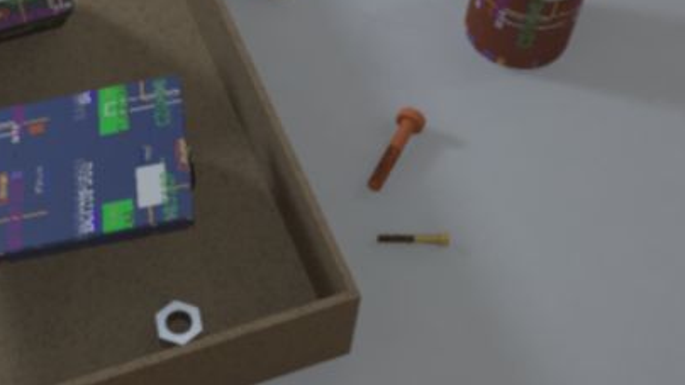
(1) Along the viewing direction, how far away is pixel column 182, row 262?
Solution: 866 millimeters
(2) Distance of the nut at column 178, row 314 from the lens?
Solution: 839 millimeters
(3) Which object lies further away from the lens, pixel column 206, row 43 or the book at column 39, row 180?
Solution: pixel column 206, row 43
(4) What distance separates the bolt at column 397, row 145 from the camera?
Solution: 912 millimeters
